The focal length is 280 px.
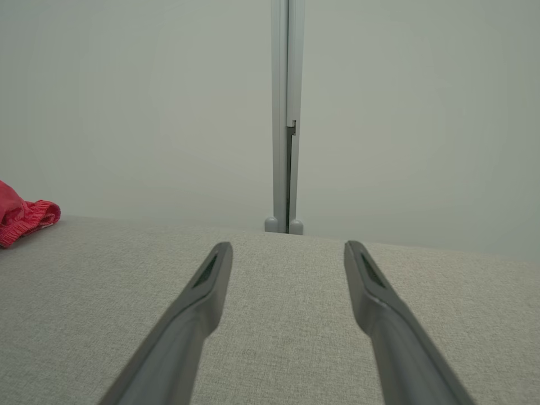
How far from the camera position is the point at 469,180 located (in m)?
0.642

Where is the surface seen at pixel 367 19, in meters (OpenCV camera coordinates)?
(0.201, -0.376, 0.584)

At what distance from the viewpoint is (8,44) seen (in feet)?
2.534

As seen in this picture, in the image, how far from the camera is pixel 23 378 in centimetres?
20.0

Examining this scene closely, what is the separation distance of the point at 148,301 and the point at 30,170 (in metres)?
0.931

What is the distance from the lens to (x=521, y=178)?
61.3 cm

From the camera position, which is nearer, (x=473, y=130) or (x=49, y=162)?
(x=473, y=130)

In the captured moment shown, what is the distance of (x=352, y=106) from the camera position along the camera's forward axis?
2.122 ft

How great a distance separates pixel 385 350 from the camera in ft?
0.217

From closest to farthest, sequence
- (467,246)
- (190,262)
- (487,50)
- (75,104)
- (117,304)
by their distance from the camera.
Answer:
(117,304) < (190,262) < (487,50) < (467,246) < (75,104)

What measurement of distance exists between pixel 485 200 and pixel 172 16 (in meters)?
0.857

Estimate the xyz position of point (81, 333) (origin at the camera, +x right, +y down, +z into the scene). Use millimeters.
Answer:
(-168, 117, 241)

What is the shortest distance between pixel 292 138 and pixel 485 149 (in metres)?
0.446

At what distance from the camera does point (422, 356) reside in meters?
0.058

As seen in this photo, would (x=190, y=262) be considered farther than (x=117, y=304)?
Yes

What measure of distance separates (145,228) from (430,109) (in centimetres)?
63.1

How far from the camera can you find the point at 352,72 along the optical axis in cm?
62.3
